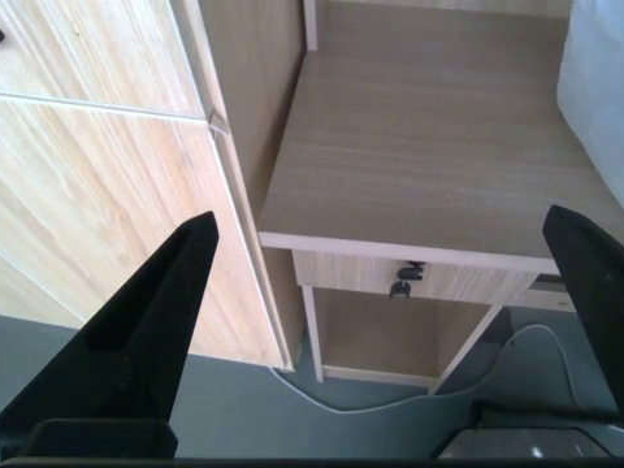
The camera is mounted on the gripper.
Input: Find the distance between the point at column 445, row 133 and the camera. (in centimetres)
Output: 53.6 centimeters
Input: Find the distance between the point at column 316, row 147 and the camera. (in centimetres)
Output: 52.5 centimeters
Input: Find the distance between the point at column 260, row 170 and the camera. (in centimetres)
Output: 53.2 centimeters
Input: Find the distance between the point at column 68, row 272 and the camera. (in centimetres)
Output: 75.1 centimeters
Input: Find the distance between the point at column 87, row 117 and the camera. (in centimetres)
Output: 42.0 centimeters
